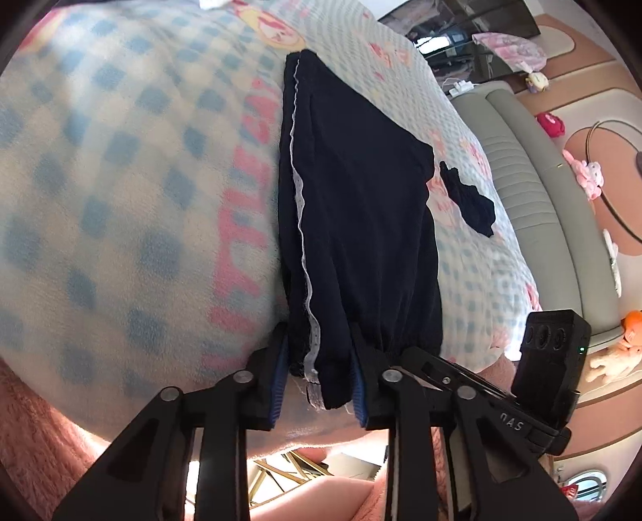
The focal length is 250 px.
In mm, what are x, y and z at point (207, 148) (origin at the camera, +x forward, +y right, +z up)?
(97, -50, 54)

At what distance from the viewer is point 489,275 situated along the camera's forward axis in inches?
16.01

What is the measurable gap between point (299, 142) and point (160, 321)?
4.71 inches

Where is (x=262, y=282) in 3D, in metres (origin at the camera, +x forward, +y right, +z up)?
(0.106, -0.023, -0.007)

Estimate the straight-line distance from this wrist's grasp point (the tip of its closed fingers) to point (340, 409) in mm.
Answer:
64

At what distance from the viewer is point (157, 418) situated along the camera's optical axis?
0.170 feet

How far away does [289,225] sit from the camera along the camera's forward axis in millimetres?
118

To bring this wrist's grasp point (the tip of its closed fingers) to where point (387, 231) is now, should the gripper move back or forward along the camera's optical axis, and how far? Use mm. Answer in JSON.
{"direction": "forward", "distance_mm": 36}

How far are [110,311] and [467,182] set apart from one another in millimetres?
764

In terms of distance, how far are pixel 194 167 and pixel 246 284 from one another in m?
0.056

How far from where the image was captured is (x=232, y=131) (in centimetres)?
11.0

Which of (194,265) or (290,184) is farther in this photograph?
(290,184)

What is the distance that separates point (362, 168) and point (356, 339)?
0.124 meters

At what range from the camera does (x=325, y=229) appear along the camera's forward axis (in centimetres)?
12.0

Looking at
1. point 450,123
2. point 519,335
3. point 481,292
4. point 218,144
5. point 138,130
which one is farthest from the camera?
point 450,123

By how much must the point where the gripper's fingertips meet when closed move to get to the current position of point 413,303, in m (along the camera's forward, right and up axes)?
(0.043, 0.074, 0.006)

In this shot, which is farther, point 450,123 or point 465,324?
point 450,123

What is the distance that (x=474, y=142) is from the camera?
0.742 metres

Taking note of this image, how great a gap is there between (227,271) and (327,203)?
69 mm

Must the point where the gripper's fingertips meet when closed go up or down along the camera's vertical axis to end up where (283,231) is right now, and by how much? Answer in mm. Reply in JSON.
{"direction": "up", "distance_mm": 51}

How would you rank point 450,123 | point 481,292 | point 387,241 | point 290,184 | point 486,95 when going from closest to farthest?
point 290,184, point 387,241, point 481,292, point 450,123, point 486,95

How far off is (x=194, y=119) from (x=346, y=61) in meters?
0.364

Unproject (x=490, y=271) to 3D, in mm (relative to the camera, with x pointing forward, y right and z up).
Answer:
(411, 355, -12)

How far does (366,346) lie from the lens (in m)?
0.099

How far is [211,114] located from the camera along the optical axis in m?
0.100

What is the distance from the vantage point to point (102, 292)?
6.0 cm

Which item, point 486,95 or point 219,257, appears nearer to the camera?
point 219,257
